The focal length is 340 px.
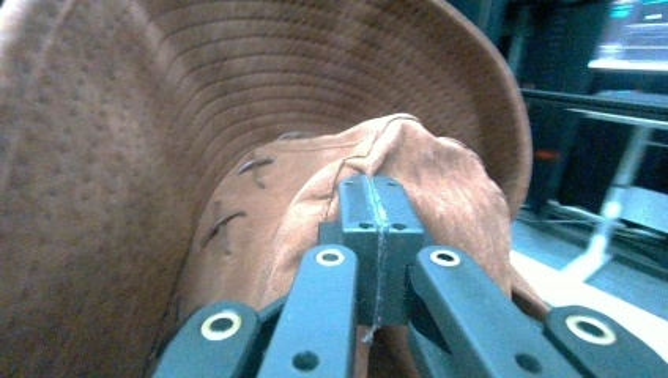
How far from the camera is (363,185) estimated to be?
0.113 meters

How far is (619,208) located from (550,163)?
0.322 meters

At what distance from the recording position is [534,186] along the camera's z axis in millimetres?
1686

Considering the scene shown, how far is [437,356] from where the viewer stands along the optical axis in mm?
69

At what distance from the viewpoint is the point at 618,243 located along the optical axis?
5.521 ft

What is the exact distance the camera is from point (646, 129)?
51.03 inches

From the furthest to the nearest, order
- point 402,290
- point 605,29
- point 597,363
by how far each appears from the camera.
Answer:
point 605,29, point 402,290, point 597,363

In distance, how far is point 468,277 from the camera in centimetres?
6.7

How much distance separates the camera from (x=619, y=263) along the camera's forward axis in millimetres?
1539

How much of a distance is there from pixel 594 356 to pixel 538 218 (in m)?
2.166

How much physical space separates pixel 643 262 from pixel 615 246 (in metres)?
0.127

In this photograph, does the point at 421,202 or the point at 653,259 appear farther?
the point at 653,259

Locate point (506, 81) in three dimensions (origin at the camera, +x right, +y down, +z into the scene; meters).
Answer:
(0.106, -0.066, 0.209)

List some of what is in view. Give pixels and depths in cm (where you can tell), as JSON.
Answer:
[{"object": "brim", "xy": [315, 95]}, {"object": "brown crown", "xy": [441, 181], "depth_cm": 14.2}]

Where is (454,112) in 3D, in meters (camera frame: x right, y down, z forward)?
(0.083, -0.052, 0.235)

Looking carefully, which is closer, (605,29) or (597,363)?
(597,363)

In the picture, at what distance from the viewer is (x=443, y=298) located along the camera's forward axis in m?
0.062

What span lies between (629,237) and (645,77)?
36.02 inches
